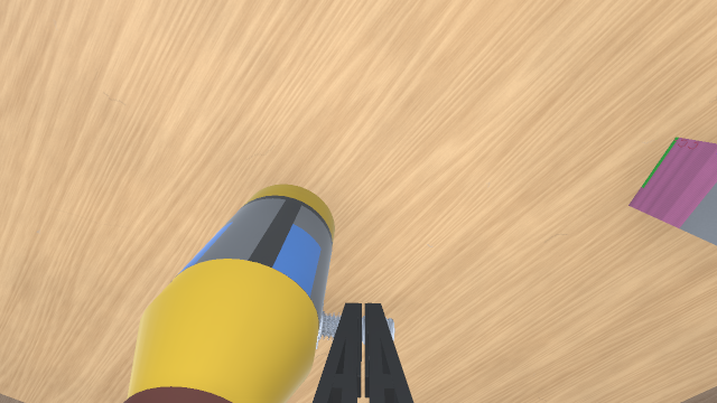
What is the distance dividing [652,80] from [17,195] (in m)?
0.304

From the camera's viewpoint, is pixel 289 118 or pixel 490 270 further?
pixel 490 270

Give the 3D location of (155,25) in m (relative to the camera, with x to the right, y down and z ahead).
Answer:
(-0.081, -0.070, 0.107)

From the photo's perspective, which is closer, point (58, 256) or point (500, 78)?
point (500, 78)

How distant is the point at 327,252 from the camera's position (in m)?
0.114

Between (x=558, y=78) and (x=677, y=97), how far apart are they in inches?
2.15

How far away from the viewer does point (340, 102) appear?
119 mm

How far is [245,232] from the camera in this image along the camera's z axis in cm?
9.1

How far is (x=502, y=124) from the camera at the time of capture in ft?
0.401

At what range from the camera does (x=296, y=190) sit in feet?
0.423

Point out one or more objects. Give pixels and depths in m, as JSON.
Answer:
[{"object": "bottle", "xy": [241, 308], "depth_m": 0.066}]

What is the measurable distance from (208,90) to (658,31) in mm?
186

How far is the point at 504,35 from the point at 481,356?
191 millimetres

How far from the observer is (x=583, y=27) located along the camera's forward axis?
10.7cm

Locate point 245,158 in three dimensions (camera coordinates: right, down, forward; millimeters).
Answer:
(-54, -21, 129)

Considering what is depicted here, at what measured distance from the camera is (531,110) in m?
0.120

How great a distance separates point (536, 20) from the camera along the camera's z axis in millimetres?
106

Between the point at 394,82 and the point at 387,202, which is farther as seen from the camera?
the point at 387,202
